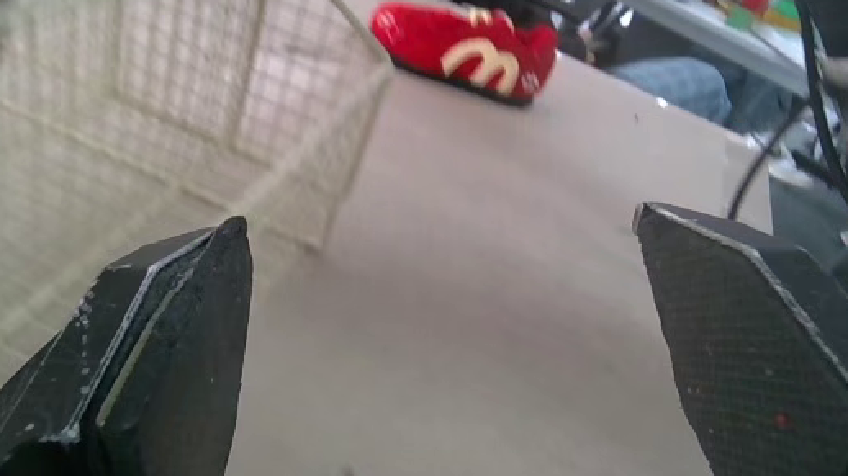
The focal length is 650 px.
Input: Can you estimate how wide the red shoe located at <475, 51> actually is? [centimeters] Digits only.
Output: 6.0
